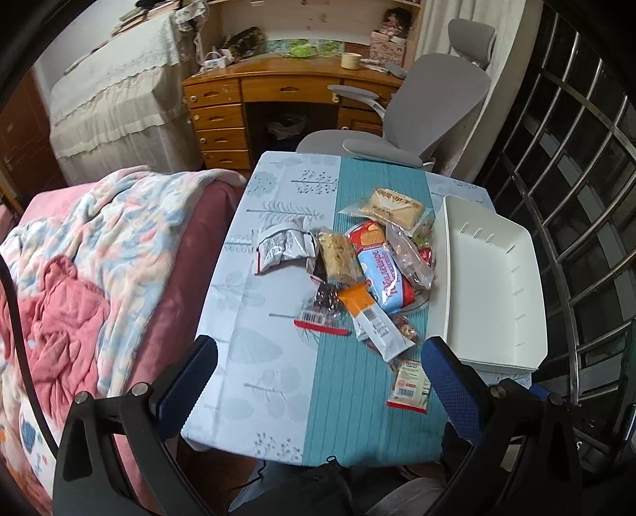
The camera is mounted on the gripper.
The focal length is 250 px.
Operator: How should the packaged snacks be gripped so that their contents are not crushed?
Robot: Gently, with light pressure.
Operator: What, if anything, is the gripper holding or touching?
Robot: The gripper is not holding anything.
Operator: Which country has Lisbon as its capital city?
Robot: Portugal.
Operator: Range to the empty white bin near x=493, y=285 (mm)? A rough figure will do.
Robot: 430
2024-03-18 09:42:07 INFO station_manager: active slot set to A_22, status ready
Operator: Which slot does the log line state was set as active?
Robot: The active slot was set to A_22.
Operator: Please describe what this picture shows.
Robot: The picture shows a bedroom in which a table holds a pile of packaged food items beside a white bin, with a bed on the left, a desk and chair behind, and a barred window on the right.
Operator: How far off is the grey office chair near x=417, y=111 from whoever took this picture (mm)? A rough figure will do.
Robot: 687
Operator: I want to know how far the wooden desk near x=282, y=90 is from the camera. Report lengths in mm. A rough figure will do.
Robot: 943
